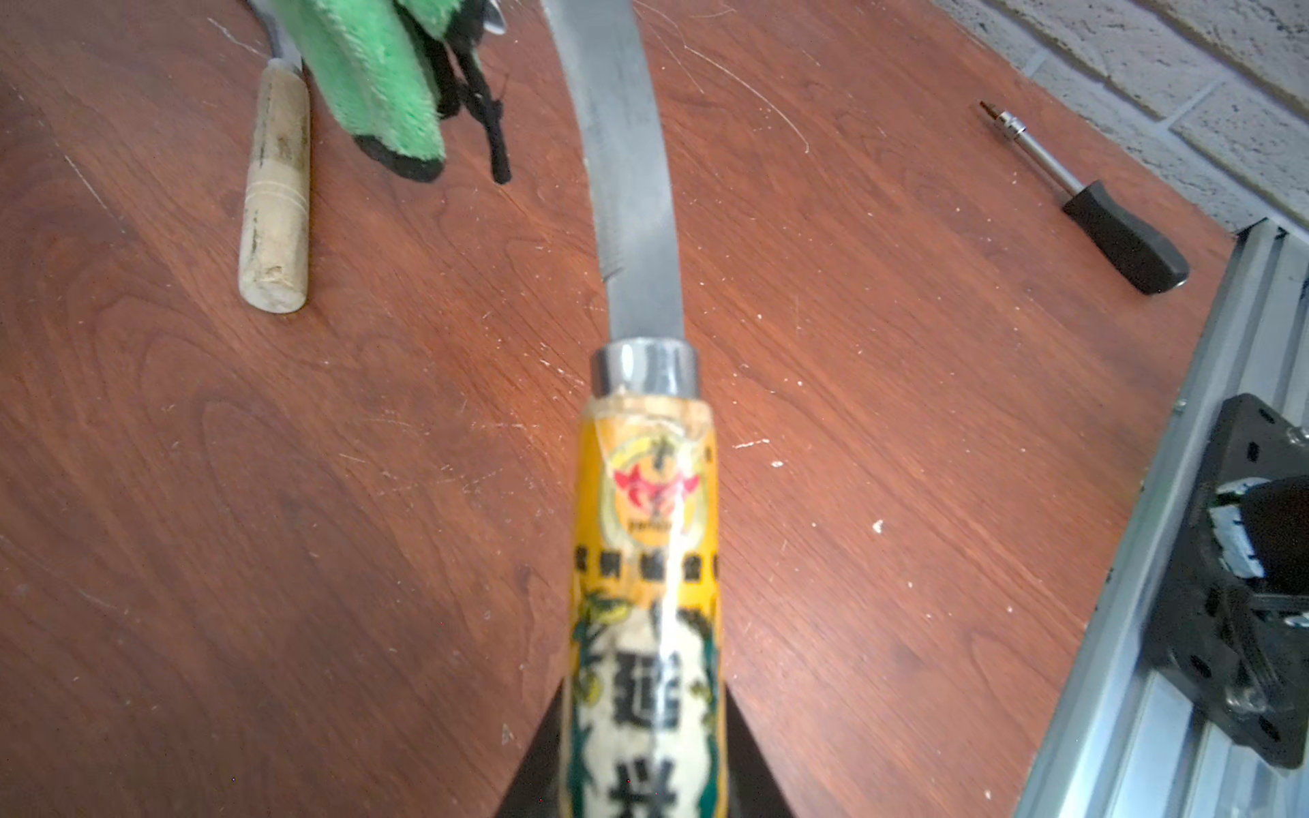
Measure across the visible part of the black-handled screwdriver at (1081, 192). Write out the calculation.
True size ≈ 17.3 cm
Endpoints: (994, 105), (1175, 286)
Size in pixels = sqrt((1175 - 994)^2 + (286 - 105)^2) = 256 px
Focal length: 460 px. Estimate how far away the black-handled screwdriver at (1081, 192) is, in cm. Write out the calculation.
Distance = focal length * true size / size in pixels = 460 * 17.3 / 256 = 31.1 cm
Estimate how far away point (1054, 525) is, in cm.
24.0
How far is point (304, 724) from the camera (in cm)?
15.9
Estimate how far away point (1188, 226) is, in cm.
35.5
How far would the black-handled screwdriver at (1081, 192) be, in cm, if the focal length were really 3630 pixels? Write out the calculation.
Distance = focal length * true size / size in pixels = 3630 * 17.3 / 256 = 245.3 cm
